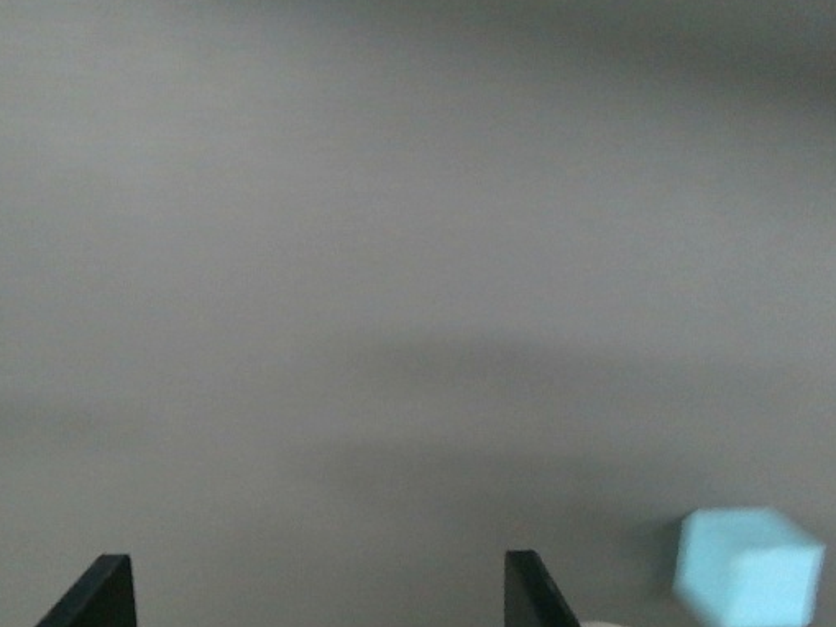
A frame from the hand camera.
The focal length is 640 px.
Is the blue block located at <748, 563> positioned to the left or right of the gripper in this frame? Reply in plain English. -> In this image, the blue block located at <748, 563> sits on the gripper's right.
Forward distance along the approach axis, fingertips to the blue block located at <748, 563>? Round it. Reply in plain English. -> Ignoring sideways offset, the blue block located at <748, 563> is ahead of the fingertips along the approach axis by 25 centimetres.
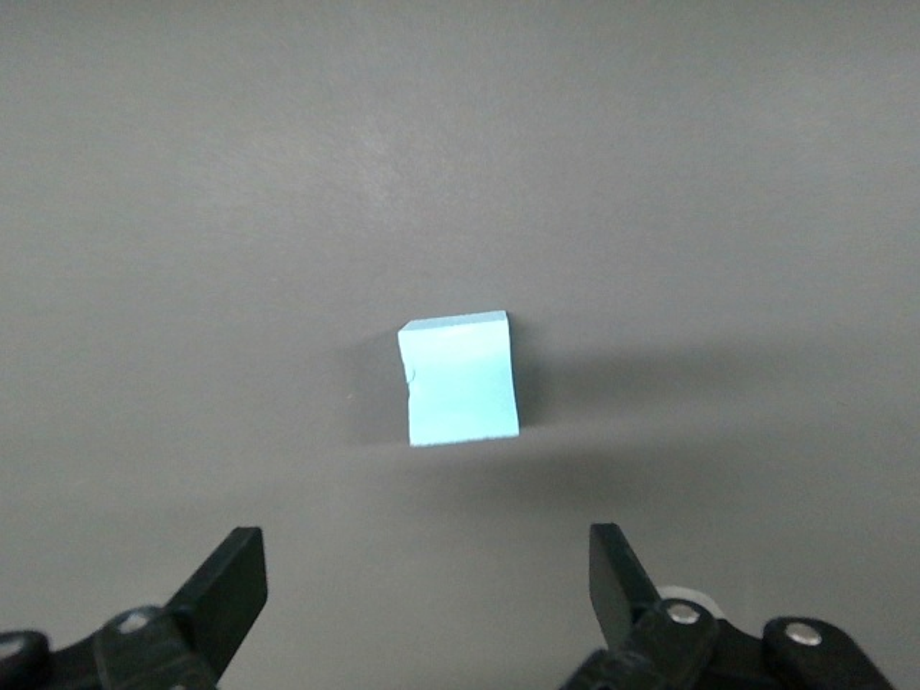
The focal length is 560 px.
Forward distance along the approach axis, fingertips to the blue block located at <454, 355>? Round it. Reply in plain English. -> Ignoring sideways offset, the blue block located at <454, 355> is ahead of the fingertips along the approach axis by 13 centimetres.
